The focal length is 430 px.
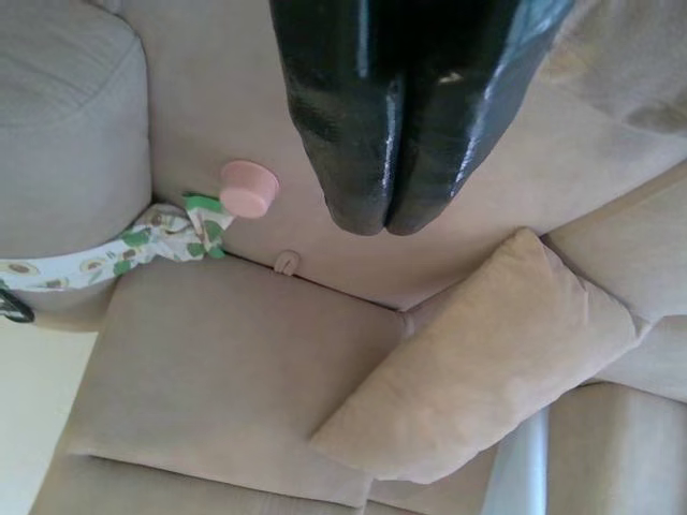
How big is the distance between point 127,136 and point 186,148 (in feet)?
0.301

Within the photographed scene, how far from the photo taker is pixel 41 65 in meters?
0.357

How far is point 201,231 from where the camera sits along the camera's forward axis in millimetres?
702

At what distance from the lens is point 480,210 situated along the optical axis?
1.867 feet

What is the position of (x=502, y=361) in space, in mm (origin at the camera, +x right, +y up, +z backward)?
(231, -144, -639)

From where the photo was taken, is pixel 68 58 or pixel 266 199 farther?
pixel 266 199

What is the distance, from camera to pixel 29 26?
362 millimetres

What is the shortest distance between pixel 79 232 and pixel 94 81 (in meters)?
0.233

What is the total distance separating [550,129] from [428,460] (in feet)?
1.979

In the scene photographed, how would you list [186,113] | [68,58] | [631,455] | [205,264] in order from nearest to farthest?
[68,58], [186,113], [205,264], [631,455]

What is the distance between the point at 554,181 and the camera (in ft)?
1.675

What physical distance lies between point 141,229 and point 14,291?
0.727 feet

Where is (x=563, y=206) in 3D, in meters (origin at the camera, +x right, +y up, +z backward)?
(0.277, 0.075, -0.551)

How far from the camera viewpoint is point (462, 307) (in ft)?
2.131

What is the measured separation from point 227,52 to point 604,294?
60.5 centimetres

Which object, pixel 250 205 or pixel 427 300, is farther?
pixel 427 300

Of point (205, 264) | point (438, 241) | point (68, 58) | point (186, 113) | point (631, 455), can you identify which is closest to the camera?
point (68, 58)

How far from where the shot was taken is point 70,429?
72.9 centimetres

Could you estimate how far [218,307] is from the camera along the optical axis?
80.3 centimetres

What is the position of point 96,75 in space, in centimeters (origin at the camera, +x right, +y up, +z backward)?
(-23.2, 17.4, -38.9)

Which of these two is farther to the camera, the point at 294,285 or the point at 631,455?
the point at 631,455

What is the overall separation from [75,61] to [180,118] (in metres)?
0.147

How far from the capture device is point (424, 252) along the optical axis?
689mm
